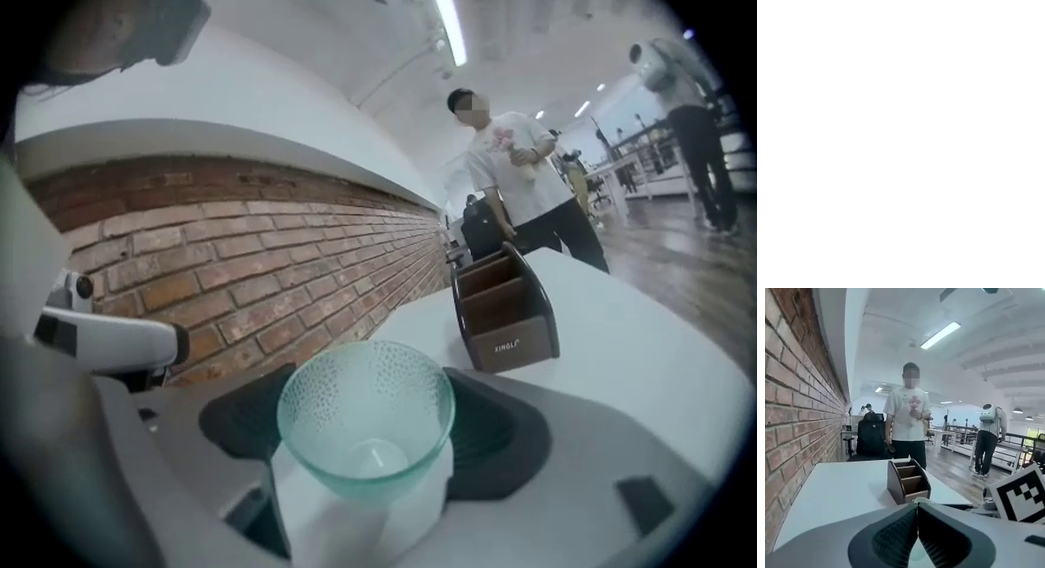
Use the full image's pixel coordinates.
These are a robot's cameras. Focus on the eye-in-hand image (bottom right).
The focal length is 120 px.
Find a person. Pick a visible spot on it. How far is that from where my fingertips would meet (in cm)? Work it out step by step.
Where the fingertips would meet: pixel (924, 501), depth ≈ 11.0 cm
Person: pixel (909, 418), depth ≈ 120.9 cm
Forward = object depth − fingertip depth = 120.9 − 11.0 = 109.9 cm
Right of the fingertips ≈ -8.1 cm
Down from the fingertips ≈ -33.6 cm
Straight-line distance = √(forward² + right² + down²) = √(109.9² + (-8.1)² + (-33.6)²) = 115.2 cm
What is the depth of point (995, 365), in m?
3.116
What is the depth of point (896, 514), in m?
0.082
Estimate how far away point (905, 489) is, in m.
0.382
